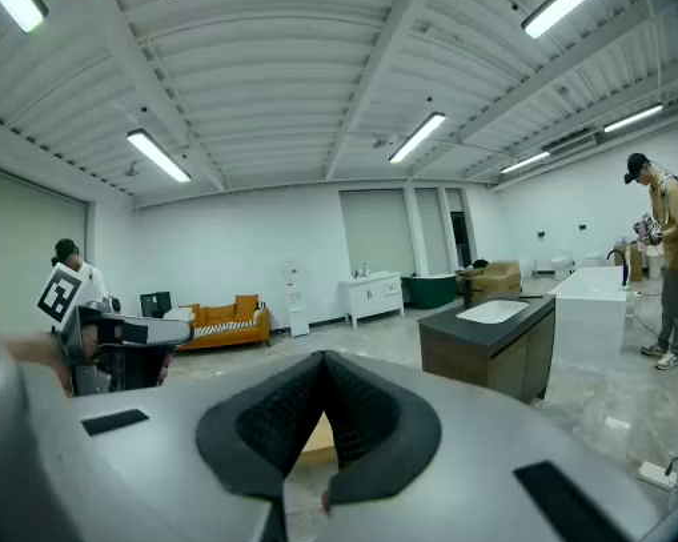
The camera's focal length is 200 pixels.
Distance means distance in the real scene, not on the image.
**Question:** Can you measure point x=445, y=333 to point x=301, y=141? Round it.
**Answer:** about 2.9 metres

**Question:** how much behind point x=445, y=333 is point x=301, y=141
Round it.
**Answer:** about 1.6 metres

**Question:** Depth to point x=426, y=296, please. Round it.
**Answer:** about 3.6 metres

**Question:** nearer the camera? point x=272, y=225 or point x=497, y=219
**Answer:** point x=272, y=225

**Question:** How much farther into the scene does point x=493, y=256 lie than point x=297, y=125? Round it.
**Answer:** about 2.4 metres

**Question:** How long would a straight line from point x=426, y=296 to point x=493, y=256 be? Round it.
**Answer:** about 2.7 metres

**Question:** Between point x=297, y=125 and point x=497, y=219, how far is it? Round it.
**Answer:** about 5.5 metres

